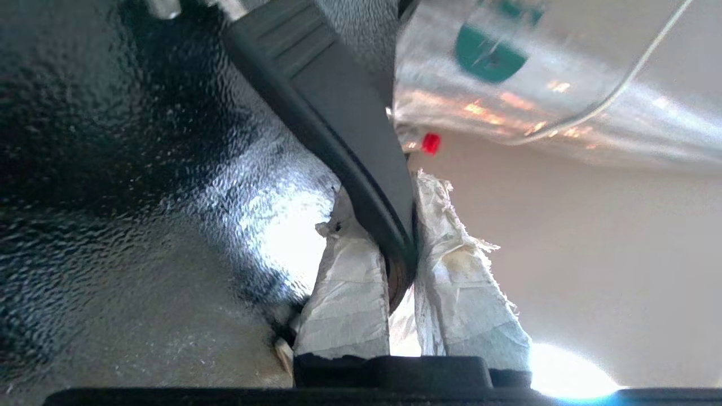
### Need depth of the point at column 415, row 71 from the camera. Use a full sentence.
Looking through the camera, the point at column 415, row 71 is about 43.8 cm away.

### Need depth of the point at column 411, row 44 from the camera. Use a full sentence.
Looking through the camera, the point at column 411, row 44 is about 42.9 cm away.

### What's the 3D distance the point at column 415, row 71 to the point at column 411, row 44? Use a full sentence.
The point at column 411, row 44 lies at a distance from the point at column 415, row 71 of about 3.2 cm.

